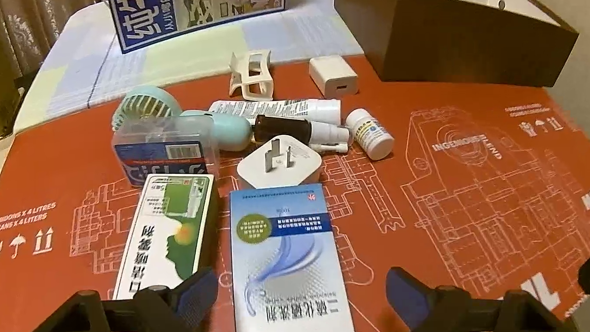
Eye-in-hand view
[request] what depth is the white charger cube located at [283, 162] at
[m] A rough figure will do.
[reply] ~0.25 m
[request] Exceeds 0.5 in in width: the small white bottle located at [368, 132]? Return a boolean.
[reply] True
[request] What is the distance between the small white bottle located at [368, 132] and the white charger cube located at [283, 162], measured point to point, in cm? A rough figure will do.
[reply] ~8 cm
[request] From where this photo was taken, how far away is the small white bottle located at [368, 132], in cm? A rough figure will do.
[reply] ~28 cm
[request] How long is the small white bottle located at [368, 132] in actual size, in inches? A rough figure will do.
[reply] ~2 in
